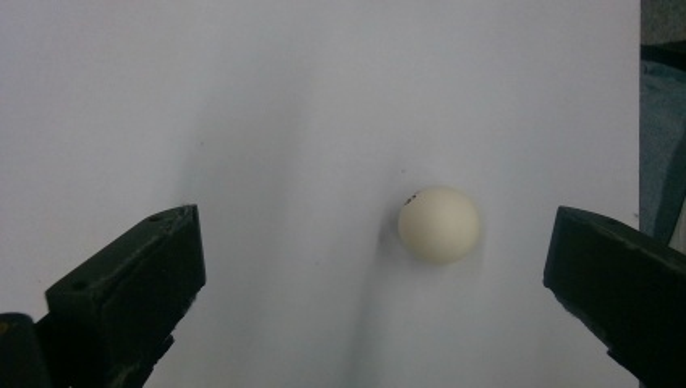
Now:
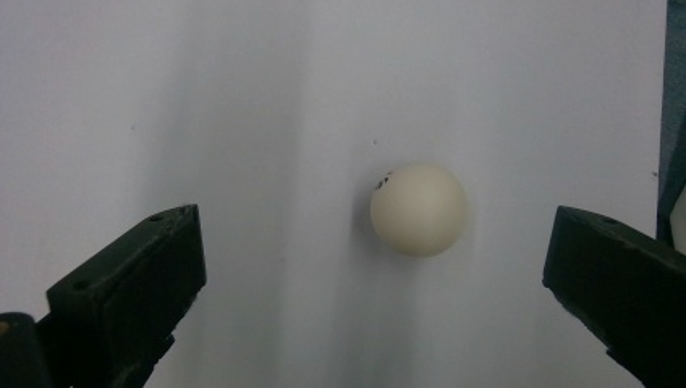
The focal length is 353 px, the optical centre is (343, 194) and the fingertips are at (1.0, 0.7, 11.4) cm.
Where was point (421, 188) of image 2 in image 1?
[441, 205]
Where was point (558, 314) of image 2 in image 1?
[560, 316]
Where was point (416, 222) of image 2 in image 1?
[438, 230]
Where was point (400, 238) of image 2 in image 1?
[423, 243]
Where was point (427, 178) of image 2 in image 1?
[447, 198]
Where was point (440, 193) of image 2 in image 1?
[458, 211]
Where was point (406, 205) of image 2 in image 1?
[427, 218]
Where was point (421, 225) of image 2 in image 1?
[439, 235]
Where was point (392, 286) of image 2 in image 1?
[410, 292]
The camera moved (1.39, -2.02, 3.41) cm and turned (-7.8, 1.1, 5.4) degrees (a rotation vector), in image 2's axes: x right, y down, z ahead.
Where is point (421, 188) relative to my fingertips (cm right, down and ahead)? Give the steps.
Same point in image 1: (441, 205)
Lens distortion: small
Corrected for the turn = (441, 205) rotated by (7.8, -1.1, -5.4) degrees = (433, 148)
Parallax in y = 148 − 188 = -40 px
Pixels from centre = 148 − 194 = -46 px
Depth = (focal length × move down − pixels from centre × move ahead) ÷ parallax = (353 × (-2.02) − (-46) × 3.41) ÷ (-40) = (-713.06 − (-156.86)) ÷ (-40) = -556.2 ÷ (-40) = 13.9 cm
Right of the camera = (x − centre x) × depth ÷ focal length = (421 − 343) × 13.9 ÷ 353 = 3.1 cm
Down from the camera = (y − centre y) × depth ÷ focal length = (188 − 194) × 13.9 ÷ 353 = -0.2 cm
Offset = (right, down, depth) − fingertips = (3.1, -0.2, 13.9) − (1.0, 0.7, 11.4) = (2.1, -0.9, 2.5) cm
Between the fingers? no
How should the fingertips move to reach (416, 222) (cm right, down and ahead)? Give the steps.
Same point in image 1: (438, 230)
Lens distortion: small
Corrected for the turn = (438, 230) rotated by (7.8, -1.1, -5.4) degrees = (431, 173)
Parallax in y = 173 − 222 = -49 px
Pixels from centre = 173 − 194 = -21 px
Depth = (focal length × move down − pixels from centre × move ahead) ÷ parallax = (353 × (-2.02) − (-21) × 3.41) ÷ (-49) = (-713.06 − (-71.61)) ÷ (-49) = -641.45 ÷ (-49) = 13.1 cm
Right of the camera = (x − centre x) × depth ÷ focal length = (416 − 343) × 13.1 ÷ 353 = 2.7 cm
Down from the camera = (y − centre y) × depth ÷ focal length = (222 − 194) × 13.1 ÷ 353 = 1.0 cm
Offset = (right, down, depth) − fingertips = (2.7, 1.0, 13.1) − (1.0, 0.7, 11.4) = (1.7, 0.3, 1.7) cm
Between the fingers? no
